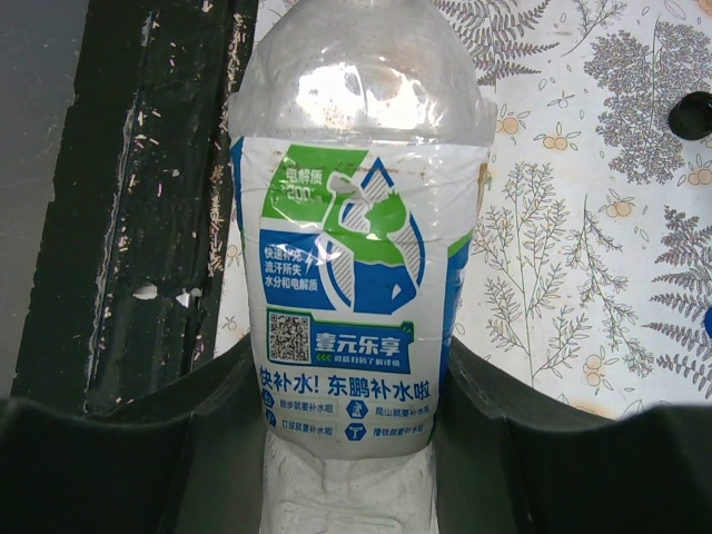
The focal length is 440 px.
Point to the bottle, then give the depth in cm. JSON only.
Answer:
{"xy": [356, 256], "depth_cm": 8.9}

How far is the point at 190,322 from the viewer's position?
304 mm

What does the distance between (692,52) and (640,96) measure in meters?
0.052

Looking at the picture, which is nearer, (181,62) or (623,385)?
(623,385)

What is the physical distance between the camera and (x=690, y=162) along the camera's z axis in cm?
29.4

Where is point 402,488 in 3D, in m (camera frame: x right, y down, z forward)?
(0.011, 0.050, 0.101)

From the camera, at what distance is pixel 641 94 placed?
30.7 cm

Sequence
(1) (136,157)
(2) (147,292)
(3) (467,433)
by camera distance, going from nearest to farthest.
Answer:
(3) (467,433)
(2) (147,292)
(1) (136,157)

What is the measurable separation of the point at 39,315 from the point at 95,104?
0.553ft

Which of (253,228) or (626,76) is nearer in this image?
(253,228)

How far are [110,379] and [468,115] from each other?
300 millimetres

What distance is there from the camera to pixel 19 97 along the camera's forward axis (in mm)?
350

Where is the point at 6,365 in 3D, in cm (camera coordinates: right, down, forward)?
(-24.4, 6.5, 30.2)

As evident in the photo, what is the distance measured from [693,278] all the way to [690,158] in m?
0.084

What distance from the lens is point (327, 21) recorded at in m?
0.090

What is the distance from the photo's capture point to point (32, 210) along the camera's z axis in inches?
12.84

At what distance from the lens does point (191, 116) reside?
33.9 cm

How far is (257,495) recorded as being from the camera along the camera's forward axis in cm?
10.1
